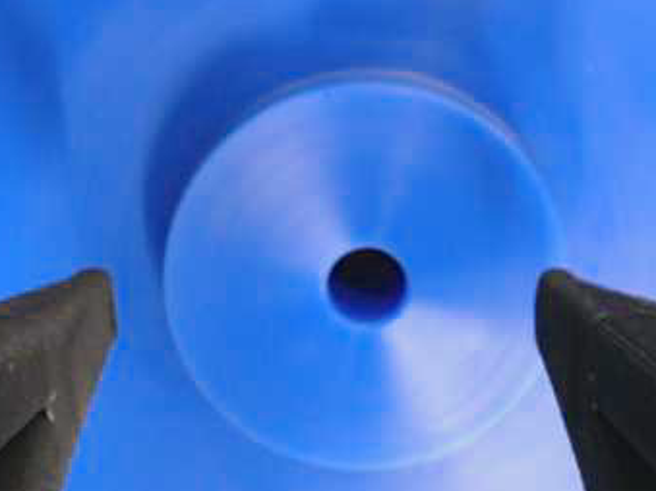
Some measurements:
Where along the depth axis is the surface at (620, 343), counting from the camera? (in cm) It's about 13.0 cm away.
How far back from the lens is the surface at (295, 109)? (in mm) It's roughly 180 mm from the lens.
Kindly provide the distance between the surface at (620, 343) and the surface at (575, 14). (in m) Roughly 0.072 m.
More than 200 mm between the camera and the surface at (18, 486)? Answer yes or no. No
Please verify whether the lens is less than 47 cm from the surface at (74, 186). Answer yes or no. Yes
